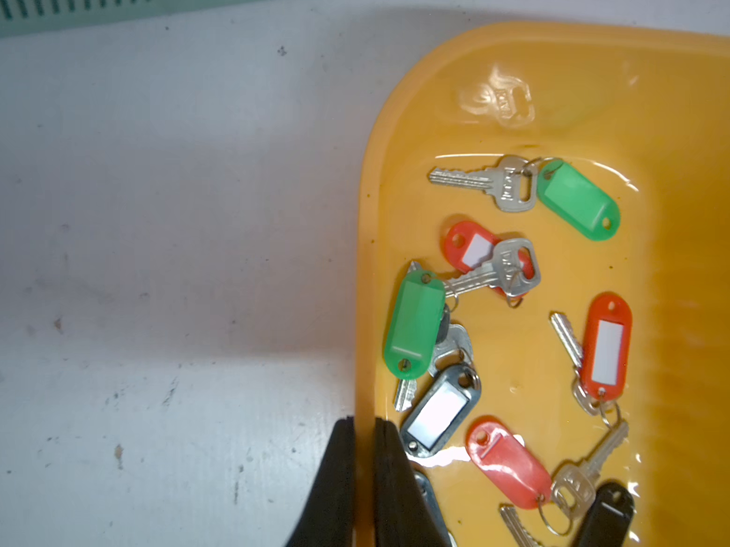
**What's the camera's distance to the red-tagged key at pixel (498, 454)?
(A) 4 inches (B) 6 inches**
B

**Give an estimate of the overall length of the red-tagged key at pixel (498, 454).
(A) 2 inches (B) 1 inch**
A

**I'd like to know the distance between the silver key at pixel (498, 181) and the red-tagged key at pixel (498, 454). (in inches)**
5 inches

